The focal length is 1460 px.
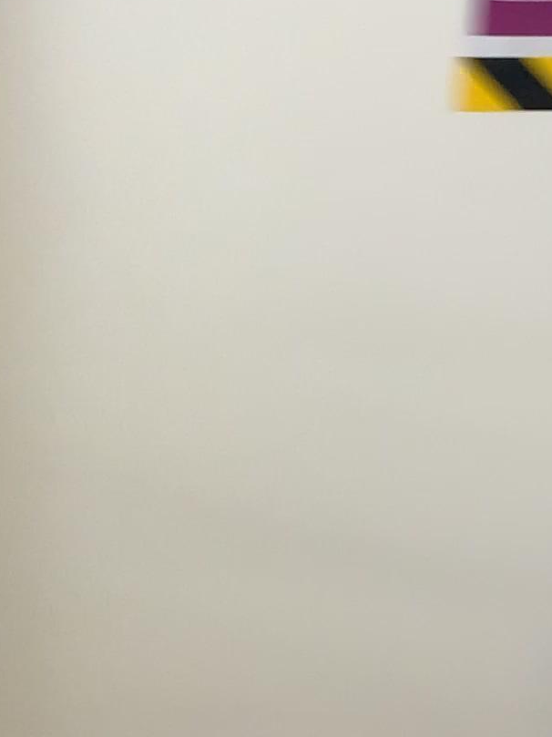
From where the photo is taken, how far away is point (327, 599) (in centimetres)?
156

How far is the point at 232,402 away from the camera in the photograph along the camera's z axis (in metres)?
1.49

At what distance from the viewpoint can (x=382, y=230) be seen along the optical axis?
1431mm

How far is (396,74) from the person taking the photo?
4.53ft

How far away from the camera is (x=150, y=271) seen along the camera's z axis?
1.44 metres

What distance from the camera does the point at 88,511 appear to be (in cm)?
153

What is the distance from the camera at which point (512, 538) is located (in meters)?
1.54

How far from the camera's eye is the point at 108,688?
63.0 inches

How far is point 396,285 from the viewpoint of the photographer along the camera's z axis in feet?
4.75
